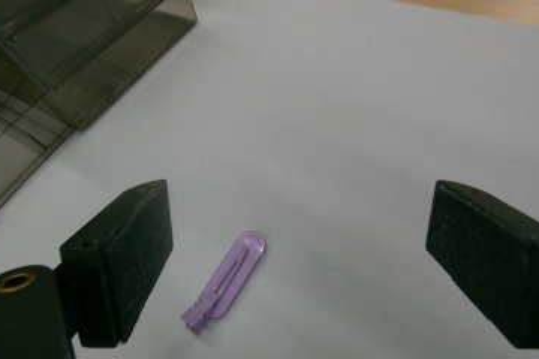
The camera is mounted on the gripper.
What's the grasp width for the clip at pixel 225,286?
1.4 cm.
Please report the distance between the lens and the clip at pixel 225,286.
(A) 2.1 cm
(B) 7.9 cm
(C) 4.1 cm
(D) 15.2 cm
(D) 15.2 cm
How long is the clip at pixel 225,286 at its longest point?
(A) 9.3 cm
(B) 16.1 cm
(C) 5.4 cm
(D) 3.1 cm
(C) 5.4 cm
